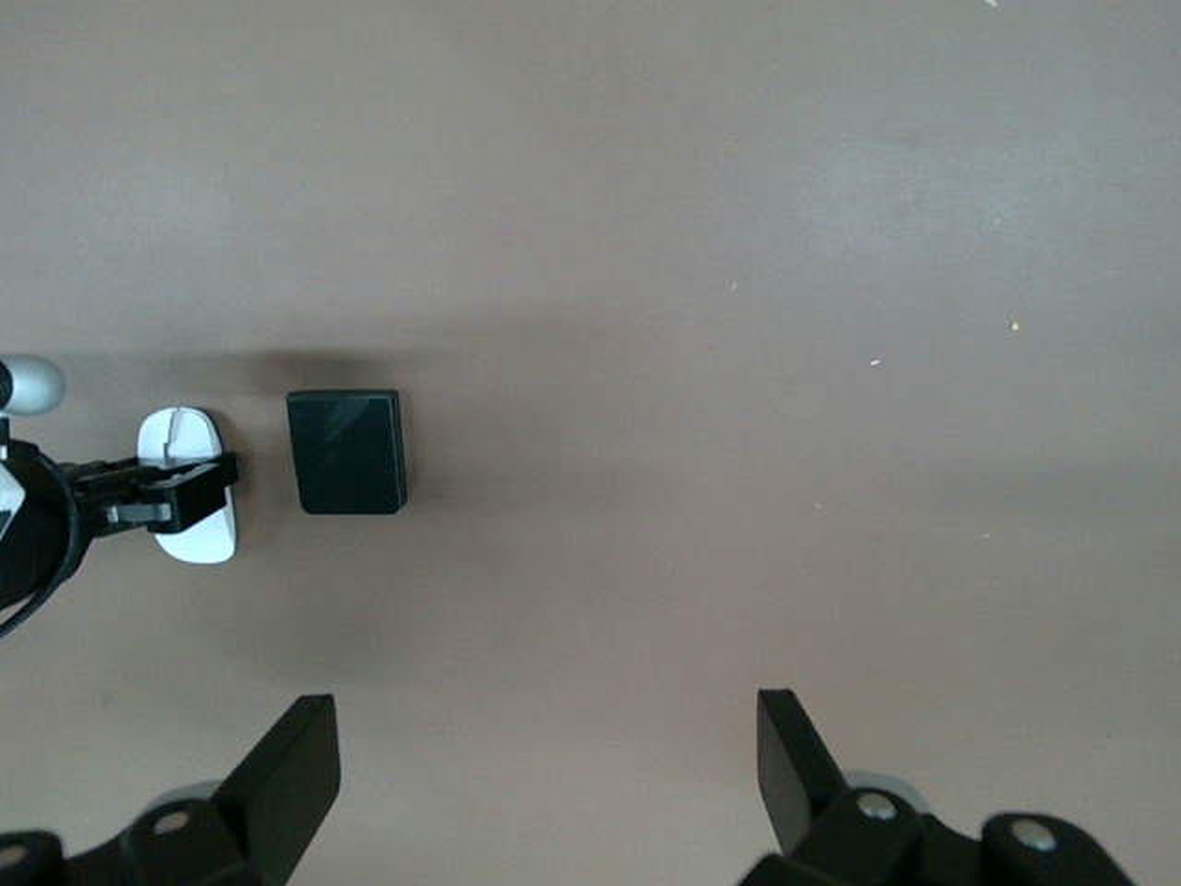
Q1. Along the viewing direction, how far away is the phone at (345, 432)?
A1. 46.6 centimeters

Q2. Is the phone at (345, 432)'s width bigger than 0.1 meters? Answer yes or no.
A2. no

